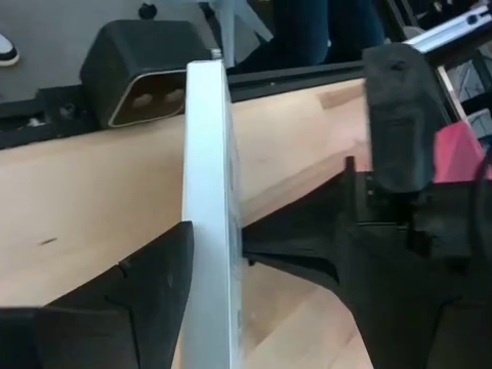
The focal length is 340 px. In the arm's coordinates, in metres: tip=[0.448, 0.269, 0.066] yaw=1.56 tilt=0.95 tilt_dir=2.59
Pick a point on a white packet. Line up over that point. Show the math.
White packet: at (211, 185)
Spot straight below the gripper: (170, 269)
Gap right in the image ≈ -0.017 m (as if seen from straight overhead; perspective puts the point's pixel right of the landing spot)
Gap up in the image ≈ 0.018 m
Image right, in the arm's axes = (cos(yaw), sin(yaw)) = (cos(1.56), sin(1.56)) = (0.011, 1.000)
Image up, in the arm's axes = (-sin(yaw), cos(yaw)) = (-1.000, 0.011)
Move = gap right × image right + gap up × image up = -0.017 × (0.011, 1.000) + 0.018 × (-1.000, 0.011) = (-0.018, -0.017) m
Goal = tip + move = (0.448, 0.269) + (-0.018, -0.017) = (0.430, 0.252) m
Length of the move = √((-0.018)² + (-0.017)²) = 0.025 m
Lined up already (within 0.02 m)? 0.025 ≥ 0.02, so no
